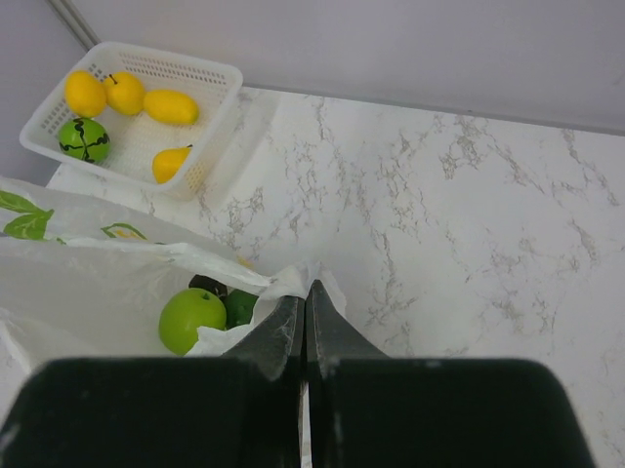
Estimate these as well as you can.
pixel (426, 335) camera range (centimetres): 52.2
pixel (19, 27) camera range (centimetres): 69.3
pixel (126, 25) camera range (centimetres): 75.0
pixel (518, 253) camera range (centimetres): 55.0
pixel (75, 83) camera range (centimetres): 67.8
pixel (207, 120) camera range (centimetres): 74.1
